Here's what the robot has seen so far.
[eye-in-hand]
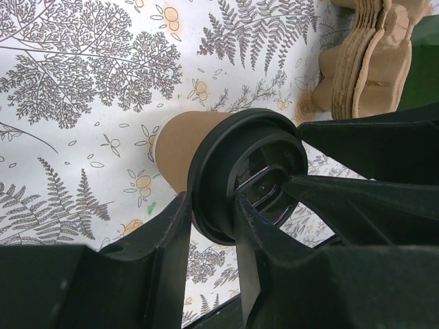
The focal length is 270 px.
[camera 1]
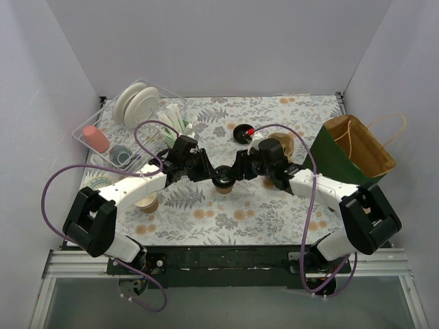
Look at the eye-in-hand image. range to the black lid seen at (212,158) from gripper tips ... 1 in
